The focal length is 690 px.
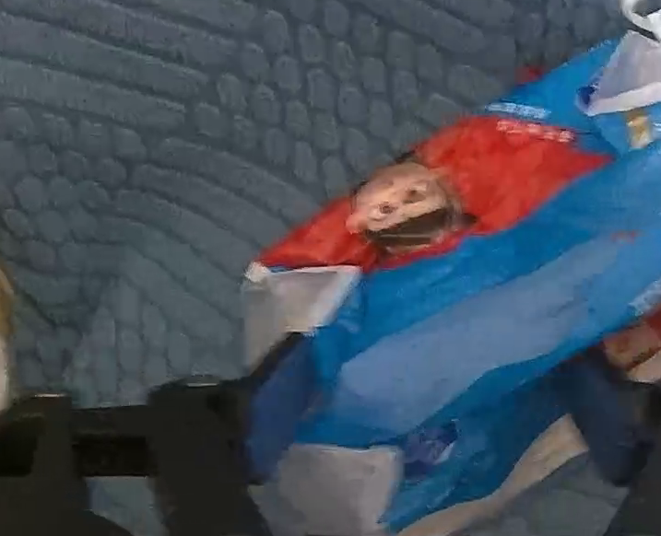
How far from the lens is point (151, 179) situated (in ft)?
0.63

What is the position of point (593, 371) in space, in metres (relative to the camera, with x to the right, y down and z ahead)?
(0.046, 0.019, 0.115)

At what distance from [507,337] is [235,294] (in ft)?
0.33

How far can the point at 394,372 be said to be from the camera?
131mm

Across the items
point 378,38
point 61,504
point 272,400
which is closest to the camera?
point 61,504

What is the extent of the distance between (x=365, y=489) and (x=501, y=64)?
11.4 centimetres

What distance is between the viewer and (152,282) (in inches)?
8.22

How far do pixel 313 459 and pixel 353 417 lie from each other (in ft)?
0.04

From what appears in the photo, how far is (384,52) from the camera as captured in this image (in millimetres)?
169

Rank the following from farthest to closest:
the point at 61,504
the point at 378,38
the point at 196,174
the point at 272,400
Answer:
the point at 196,174
the point at 378,38
the point at 272,400
the point at 61,504

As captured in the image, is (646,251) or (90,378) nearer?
(646,251)

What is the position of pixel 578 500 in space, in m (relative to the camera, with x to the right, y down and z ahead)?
(0.061, 0.061, 0.162)

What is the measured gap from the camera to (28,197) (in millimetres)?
186

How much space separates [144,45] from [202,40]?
0.01 m

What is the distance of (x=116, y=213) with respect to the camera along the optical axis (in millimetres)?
198

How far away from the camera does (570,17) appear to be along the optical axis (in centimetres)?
16.5

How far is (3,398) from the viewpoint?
0.663ft

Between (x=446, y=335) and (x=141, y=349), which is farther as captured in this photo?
(x=141, y=349)

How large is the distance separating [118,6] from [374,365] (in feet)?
0.33

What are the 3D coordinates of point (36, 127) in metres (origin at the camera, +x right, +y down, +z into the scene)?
(-0.080, -0.035, 0.171)

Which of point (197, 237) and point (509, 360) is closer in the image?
point (509, 360)

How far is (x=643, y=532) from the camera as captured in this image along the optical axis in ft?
0.20

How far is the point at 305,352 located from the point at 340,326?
14 millimetres
